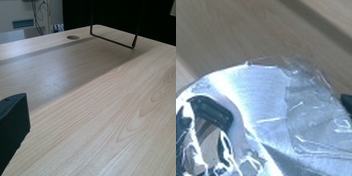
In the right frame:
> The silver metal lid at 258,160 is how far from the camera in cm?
8
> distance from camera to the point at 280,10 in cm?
57
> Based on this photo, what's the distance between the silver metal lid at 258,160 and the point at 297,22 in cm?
50
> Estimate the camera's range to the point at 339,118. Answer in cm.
9
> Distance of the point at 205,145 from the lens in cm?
9
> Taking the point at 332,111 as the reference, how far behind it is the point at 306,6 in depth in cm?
50
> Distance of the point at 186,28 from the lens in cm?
53
